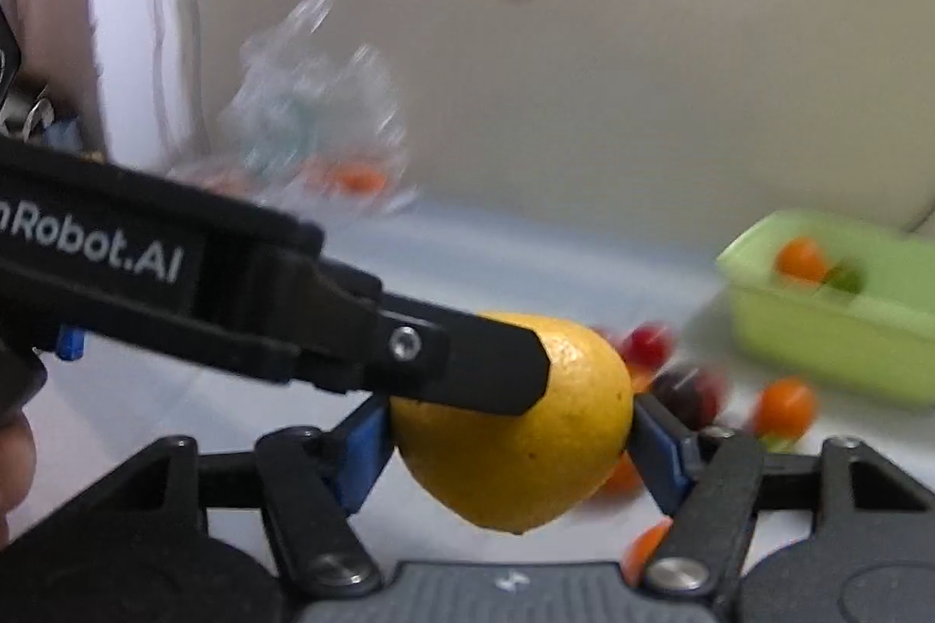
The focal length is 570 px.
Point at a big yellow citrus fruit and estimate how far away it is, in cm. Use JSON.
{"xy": [510, 474], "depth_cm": 11.9}
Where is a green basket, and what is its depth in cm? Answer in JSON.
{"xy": [912, 287], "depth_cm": 36.1}
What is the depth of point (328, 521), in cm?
6.7
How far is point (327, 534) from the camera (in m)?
0.064
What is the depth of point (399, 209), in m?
0.581
